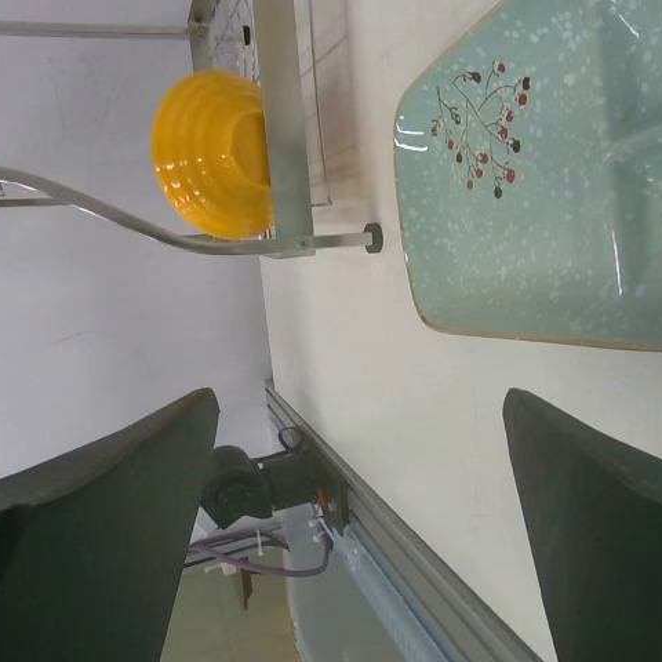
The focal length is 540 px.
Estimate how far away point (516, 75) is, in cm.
23.0
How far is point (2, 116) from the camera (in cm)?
74.7
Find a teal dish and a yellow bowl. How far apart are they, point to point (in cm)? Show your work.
Teal dish: at (597, 155), depth ≈ 19.8 cm
Yellow bowl: at (208, 130), depth ≈ 37.5 cm
Offset in the image plane ≈ 21.0 cm
Depth offset = 37.5 - 19.8 = 17.7 cm
Straight-line distance = √(offset in the image plane² + depth offset²) = √(21.0² + 17.7²) = 27.5 cm
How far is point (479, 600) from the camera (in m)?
0.354
